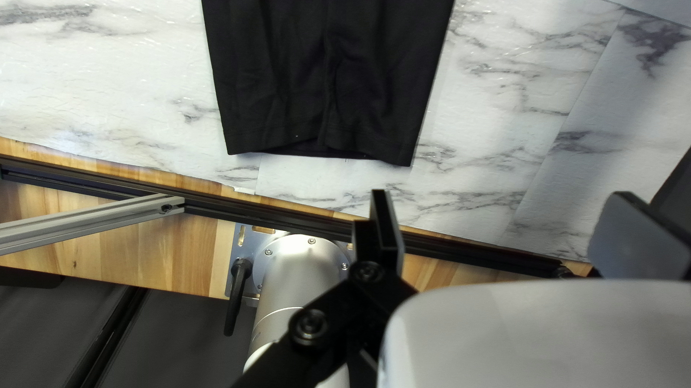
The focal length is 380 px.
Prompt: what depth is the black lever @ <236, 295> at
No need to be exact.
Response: about 47 cm

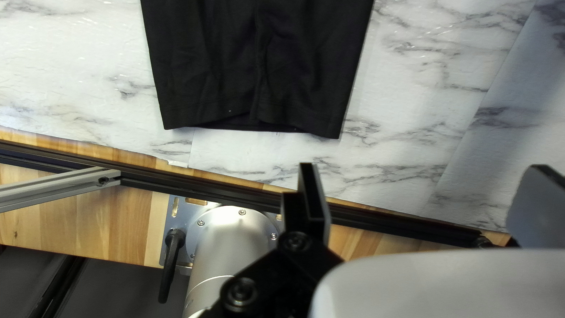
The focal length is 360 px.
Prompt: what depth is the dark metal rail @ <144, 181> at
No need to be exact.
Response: about 42 cm

